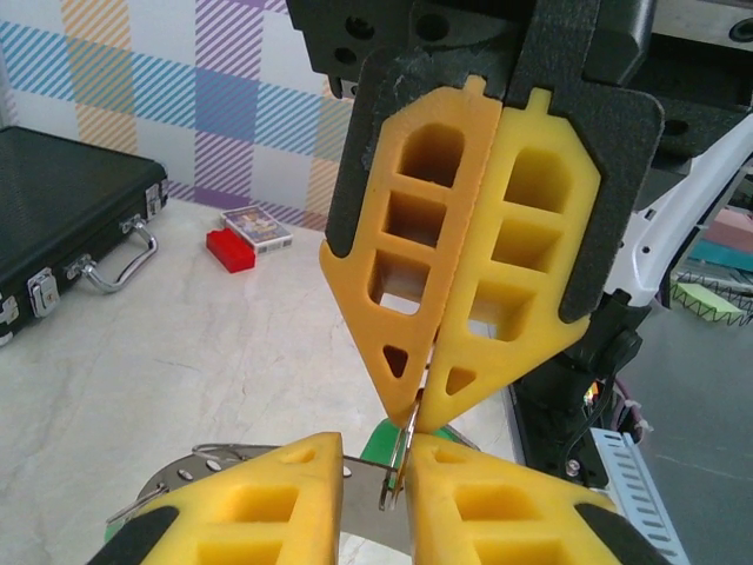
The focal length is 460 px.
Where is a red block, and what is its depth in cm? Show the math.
Location: (231, 251)
Edge pixels: (219, 260), (243, 239)
Span in pixels = sqrt((243 - 219)^2 + (260 - 239)^2) = 32 px
Actual span: about 3.9 cm
Distance from the camera = focal length * actual span / span in pixels = 460 * 3.9 / 32 = 56.1 cm
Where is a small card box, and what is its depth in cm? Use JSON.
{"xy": [259, 226], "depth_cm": 59.6}
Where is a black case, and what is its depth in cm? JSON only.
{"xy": [59, 225], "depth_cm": 42.9}
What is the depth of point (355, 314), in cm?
8.6
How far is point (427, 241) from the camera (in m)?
0.09
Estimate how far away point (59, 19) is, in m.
0.61
